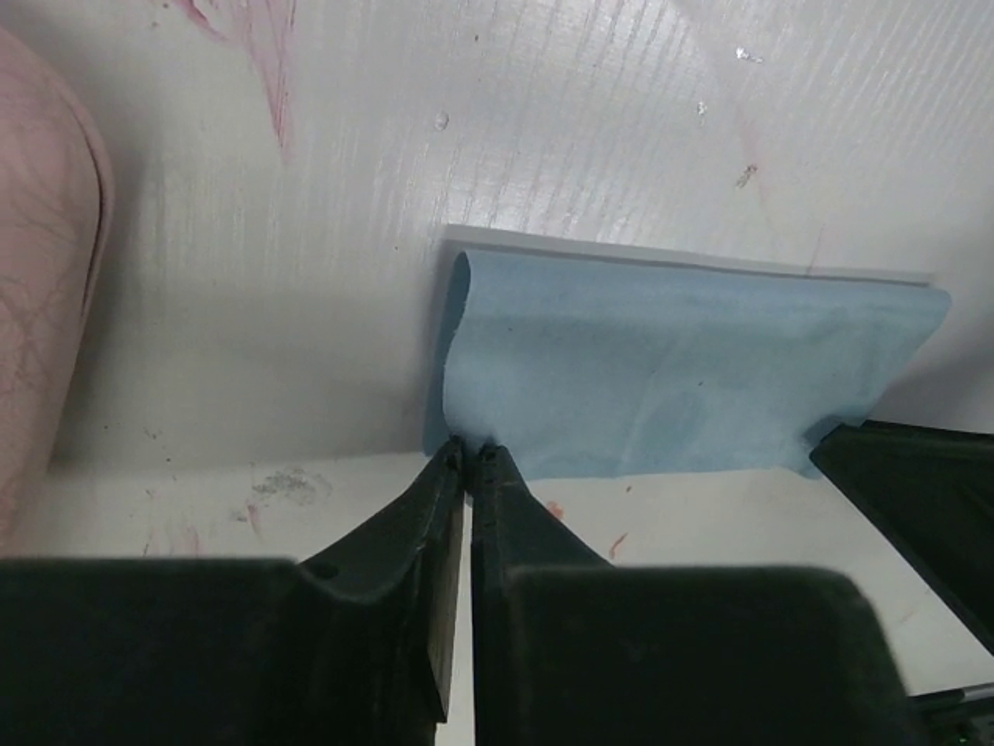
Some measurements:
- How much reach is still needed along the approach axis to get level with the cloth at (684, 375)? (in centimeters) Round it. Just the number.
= 2
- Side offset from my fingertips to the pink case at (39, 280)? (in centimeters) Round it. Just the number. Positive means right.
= -6
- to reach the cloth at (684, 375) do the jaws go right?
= Yes
